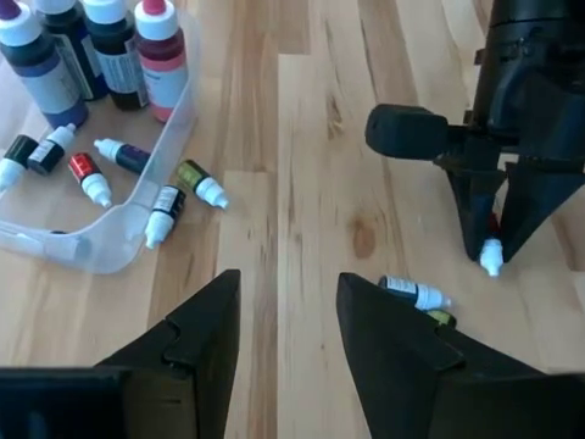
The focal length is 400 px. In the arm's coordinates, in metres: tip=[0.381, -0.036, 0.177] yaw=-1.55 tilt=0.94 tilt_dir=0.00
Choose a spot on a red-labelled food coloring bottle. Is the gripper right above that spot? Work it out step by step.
Red-labelled food coloring bottle: at (85, 171)
Where the gripper would land: (268, 404)
Gap right in the image ≈ -0.144 m
Gap up in the image ≈ 0.161 m
Image right, in the arm's axes = (cos(yaw), sin(yaw)) = (cos(-1.55), sin(-1.55)) = (0.021, -1.000)
Image up, in the arm's axes = (-sin(yaw), cos(yaw)) = (1.000, 0.021)
Move = gap right · image right + gap up · image up = -0.144 · (0.021, -1.000) + 0.161 · (1.000, 0.021) = (0.158, 0.147) m
Target = tip + move = (0.381, -0.036) + (0.158, 0.147) = (0.539, 0.111) m
Length of the move = √(0.158² + 0.147²) = 0.216 m
Lined up (within 0.02 m)? 0.216 ≥ 0.02, so no
